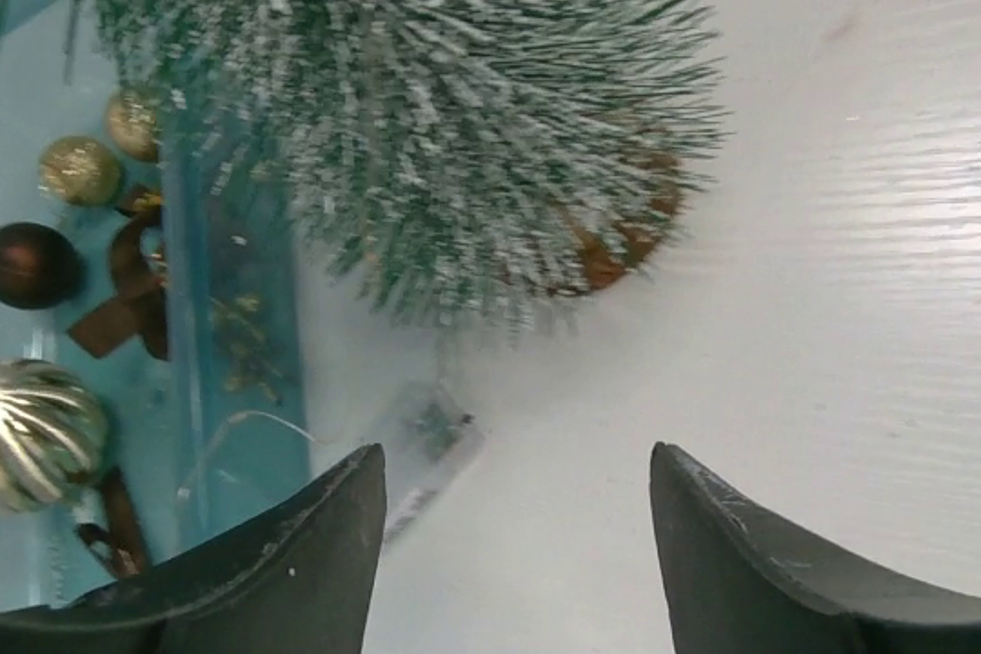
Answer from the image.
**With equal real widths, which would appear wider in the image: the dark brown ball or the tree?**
The tree.

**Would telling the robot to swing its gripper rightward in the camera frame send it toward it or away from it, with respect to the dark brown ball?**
Away from it.

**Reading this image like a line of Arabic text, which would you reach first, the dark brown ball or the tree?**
The tree.

